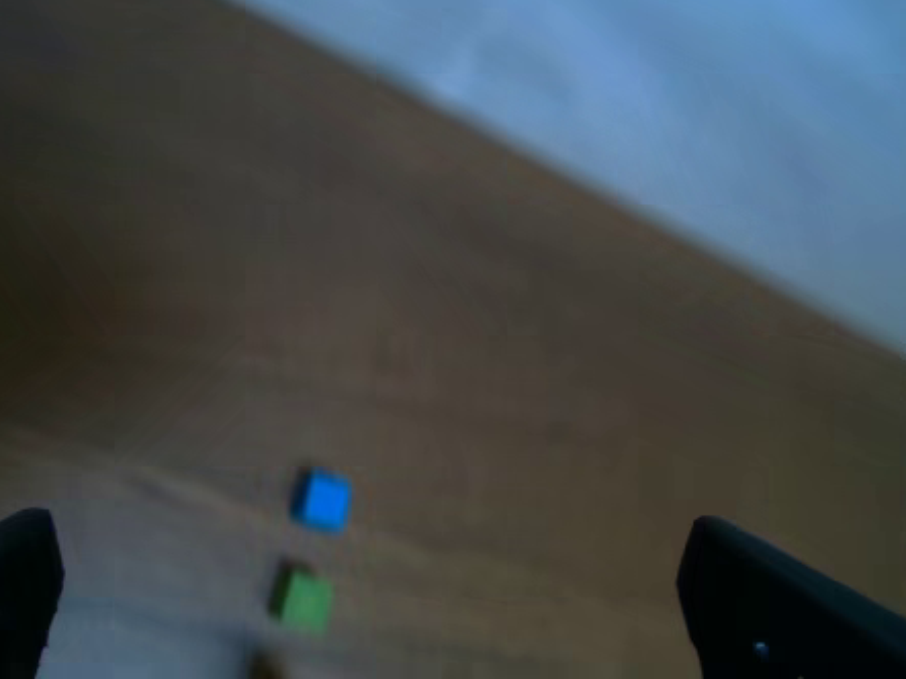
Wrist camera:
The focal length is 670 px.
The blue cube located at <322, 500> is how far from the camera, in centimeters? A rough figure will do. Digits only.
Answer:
41
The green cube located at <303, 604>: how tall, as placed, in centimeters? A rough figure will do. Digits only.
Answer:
3
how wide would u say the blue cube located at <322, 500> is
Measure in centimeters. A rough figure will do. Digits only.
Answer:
3
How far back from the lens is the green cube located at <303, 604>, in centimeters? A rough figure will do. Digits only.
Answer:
39
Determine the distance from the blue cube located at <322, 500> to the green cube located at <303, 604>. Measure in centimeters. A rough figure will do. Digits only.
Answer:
6
